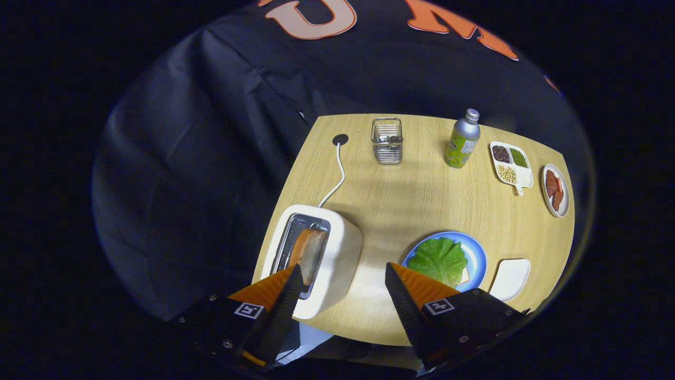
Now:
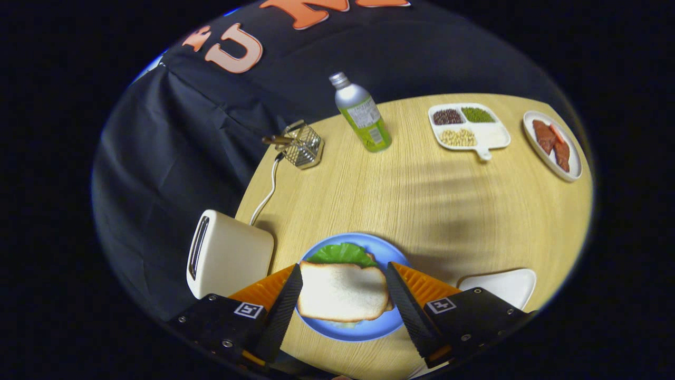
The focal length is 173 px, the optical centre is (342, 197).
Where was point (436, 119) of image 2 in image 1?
[495, 153]
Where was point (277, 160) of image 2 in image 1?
[338, 144]
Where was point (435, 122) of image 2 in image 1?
[494, 156]
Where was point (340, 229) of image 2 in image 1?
[432, 226]
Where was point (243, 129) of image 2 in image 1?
[277, 98]
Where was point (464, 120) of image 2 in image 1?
[511, 160]
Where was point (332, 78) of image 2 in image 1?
[471, 113]
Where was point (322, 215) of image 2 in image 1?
[414, 213]
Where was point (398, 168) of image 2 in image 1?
[470, 186]
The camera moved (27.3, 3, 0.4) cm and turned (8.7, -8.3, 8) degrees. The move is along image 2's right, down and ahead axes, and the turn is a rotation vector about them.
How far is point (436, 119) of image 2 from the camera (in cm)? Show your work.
Same point in image 1: (495, 153)
Lens distortion: too large to triangulate
Depth by eye ≈ 30.6 cm
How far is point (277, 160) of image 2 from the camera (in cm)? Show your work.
Same point in image 1: (338, 144)
Lens distortion: too large to triangulate
Depth by eye ≈ 55.9 cm
